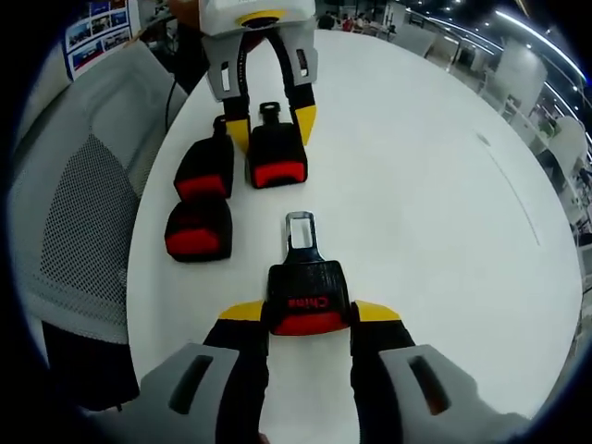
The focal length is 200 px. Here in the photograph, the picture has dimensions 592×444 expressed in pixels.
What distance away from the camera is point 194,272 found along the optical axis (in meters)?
0.135

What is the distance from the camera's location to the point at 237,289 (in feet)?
0.430

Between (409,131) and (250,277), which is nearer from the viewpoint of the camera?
(250,277)

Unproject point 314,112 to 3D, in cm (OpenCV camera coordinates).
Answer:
(1.1, -10.1, 16.1)

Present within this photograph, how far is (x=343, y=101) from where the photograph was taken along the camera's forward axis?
0.273 metres

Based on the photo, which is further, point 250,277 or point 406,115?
point 406,115

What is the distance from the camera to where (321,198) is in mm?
174

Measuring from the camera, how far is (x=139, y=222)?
0.154 meters

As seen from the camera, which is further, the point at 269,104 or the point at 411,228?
the point at 269,104

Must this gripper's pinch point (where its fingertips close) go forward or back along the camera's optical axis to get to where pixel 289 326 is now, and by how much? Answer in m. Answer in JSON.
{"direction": "back", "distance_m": 0.023}

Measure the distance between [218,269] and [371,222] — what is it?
0.132 m

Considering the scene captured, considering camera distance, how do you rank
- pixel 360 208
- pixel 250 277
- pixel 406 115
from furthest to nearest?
1. pixel 406 115
2. pixel 360 208
3. pixel 250 277

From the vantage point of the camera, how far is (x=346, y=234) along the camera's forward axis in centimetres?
15.7

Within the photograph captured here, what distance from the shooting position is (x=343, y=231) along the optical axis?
0.518 feet

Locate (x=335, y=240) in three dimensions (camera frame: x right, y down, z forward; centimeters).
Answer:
(2.7, 1.4, 15.4)

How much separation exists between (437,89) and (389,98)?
0.903ft

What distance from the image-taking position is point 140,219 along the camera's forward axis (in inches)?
6.12

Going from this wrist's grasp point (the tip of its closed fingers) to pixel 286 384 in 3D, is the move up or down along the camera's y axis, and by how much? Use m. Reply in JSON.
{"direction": "down", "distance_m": 0.047}

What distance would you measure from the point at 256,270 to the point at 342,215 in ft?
0.275

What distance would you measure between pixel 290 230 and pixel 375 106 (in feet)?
0.874

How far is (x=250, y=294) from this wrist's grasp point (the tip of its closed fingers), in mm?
42

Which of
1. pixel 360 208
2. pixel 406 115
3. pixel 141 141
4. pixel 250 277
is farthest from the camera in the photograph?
pixel 406 115

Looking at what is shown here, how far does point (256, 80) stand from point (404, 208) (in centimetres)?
35.3

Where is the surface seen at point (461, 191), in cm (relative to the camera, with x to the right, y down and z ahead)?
(21.0, -4.0, 19.3)

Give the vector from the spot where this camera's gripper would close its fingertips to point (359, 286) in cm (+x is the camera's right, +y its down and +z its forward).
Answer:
(3.9, -1.4, 1.0)

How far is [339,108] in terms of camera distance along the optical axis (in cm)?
25.9

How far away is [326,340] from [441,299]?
10.6 cm
